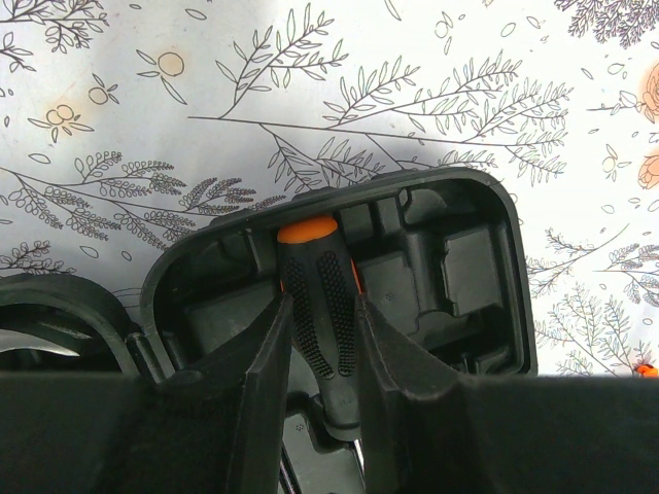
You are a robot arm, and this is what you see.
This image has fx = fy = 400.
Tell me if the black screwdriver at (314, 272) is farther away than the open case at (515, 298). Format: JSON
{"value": false}
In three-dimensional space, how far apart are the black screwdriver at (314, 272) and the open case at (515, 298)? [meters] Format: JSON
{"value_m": 0.094}
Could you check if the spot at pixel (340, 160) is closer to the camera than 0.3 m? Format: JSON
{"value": true}
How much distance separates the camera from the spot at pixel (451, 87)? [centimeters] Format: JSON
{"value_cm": 16.8}
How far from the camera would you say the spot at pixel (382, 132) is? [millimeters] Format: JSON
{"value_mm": 166}
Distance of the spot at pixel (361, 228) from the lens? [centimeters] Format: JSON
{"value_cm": 16.1}
